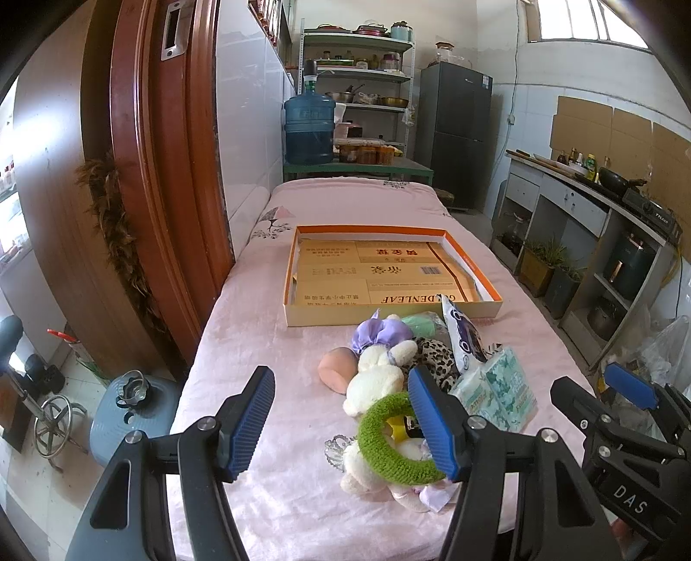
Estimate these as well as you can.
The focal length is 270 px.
Give me the range from the camera to the point at x=306, y=294. In cm, please. A rough figure will do. Leave out the unit. 36
Based on this photo, what's the distance between the point at x=400, y=115 and the point at x=306, y=294 in cm? A rough figure will do. Leave out the unit. 250
The point at x=400, y=115 is further than the point at x=335, y=474 by how much in cm? A rough figure will do. Leave out the unit. 184
Tell me the distance between the point at x=150, y=367 and the point at x=335, y=474. In cm, please. A rough figure will do. Leave out the unit. 55
What's the distance between the point at x=334, y=398 and the point at x=414, y=334 in cm? A rough figure will do. Leave out the unit. 10
Tell me the distance from the camera to the point at x=150, y=367. In cm, please. A rough figure will do. Leave out the unit. 50
How far does the point at x=334, y=398 lie from the point of view of this shot in cm? A rough figure will do. Leave out the unit. 24
